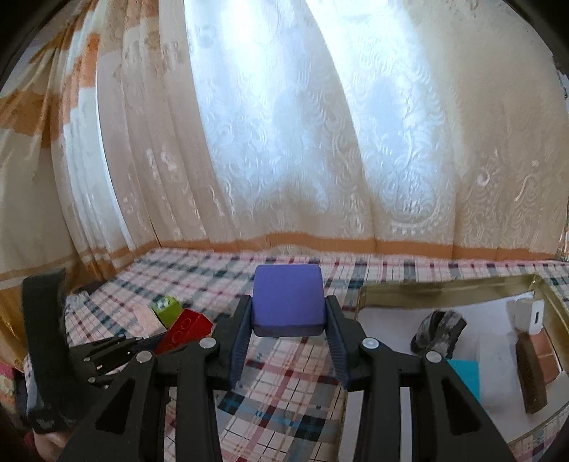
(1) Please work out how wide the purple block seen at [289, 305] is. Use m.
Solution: 0.038m
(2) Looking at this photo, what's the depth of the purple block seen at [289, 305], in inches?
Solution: 4.3in
